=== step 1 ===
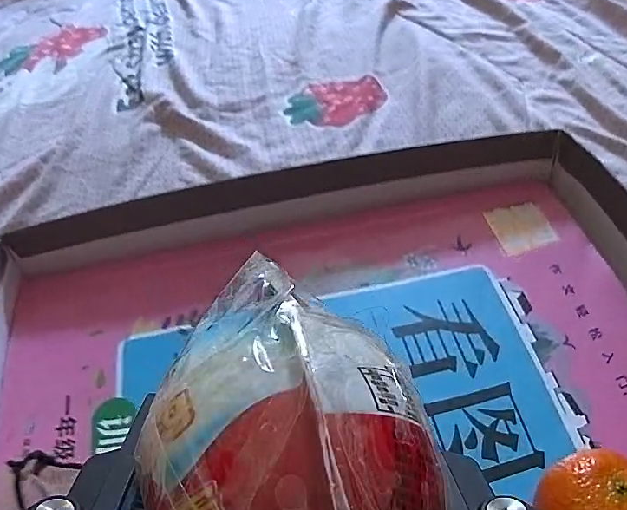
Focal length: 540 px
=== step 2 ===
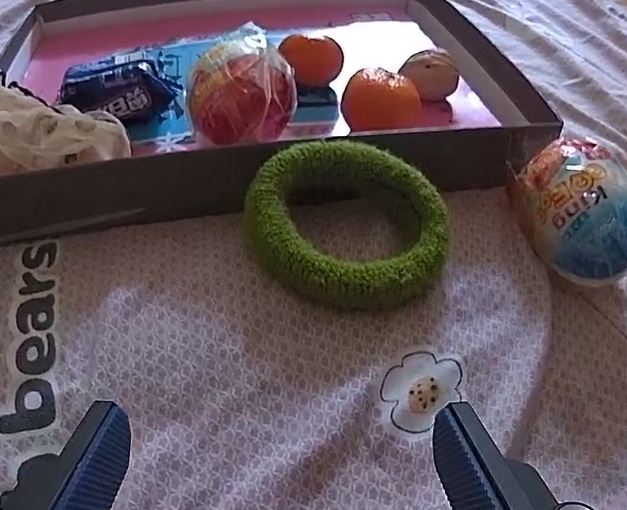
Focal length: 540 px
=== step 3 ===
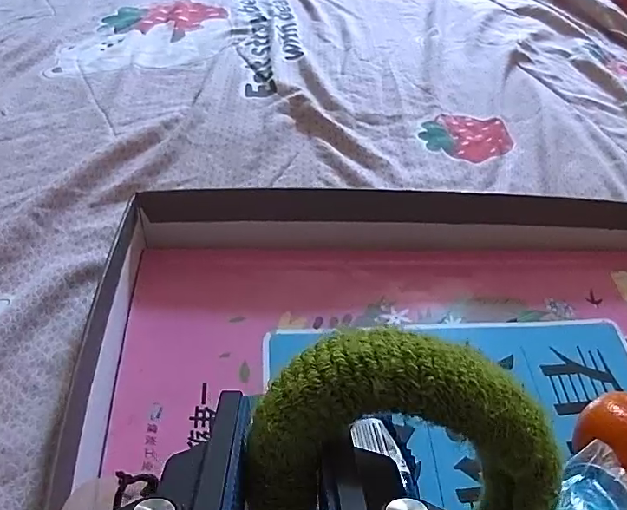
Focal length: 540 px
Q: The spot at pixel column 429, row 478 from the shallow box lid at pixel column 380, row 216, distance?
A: 12.5cm.
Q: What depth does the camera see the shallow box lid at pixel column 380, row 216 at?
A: 25.2cm.
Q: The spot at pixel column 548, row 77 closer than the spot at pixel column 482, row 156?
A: No.
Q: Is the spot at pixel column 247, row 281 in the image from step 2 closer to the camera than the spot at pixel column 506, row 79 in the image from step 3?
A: Yes.
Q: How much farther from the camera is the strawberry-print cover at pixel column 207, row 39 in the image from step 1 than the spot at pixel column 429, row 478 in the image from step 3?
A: 24.7cm.
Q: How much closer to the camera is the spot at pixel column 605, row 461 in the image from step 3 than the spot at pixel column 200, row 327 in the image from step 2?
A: 6.0cm.
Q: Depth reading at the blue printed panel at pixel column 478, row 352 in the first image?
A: 20.5cm.
